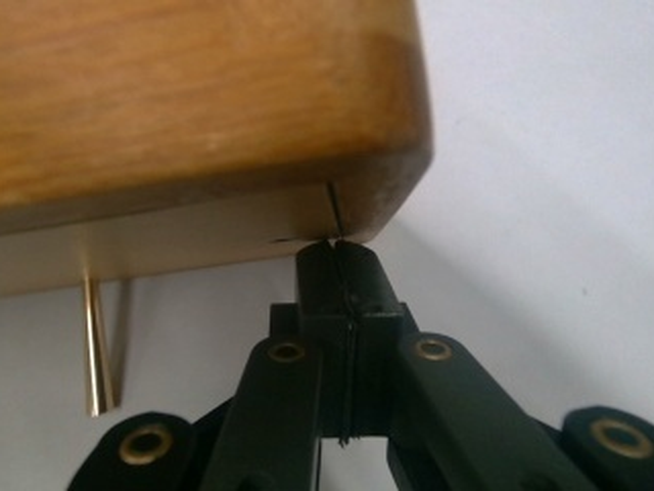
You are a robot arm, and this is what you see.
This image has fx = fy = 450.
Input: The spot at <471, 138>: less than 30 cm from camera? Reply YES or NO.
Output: YES
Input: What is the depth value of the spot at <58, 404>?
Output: 13.4 cm
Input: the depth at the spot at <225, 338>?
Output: 13.9 cm
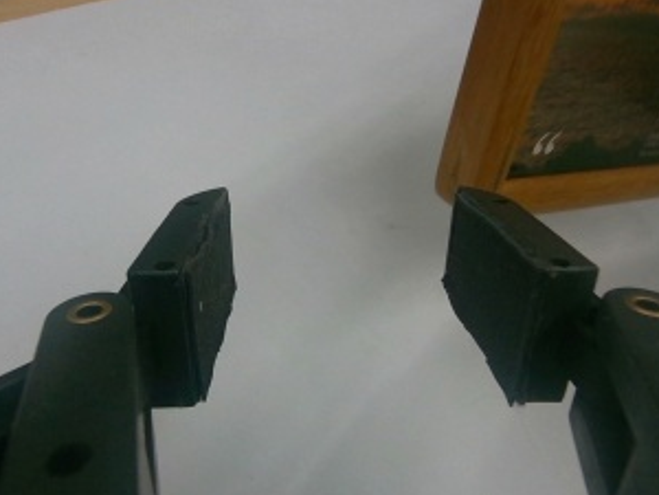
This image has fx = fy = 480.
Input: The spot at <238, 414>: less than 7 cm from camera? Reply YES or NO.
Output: NO
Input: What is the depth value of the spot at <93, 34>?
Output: 32.2 cm
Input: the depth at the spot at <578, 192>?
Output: 18.1 cm
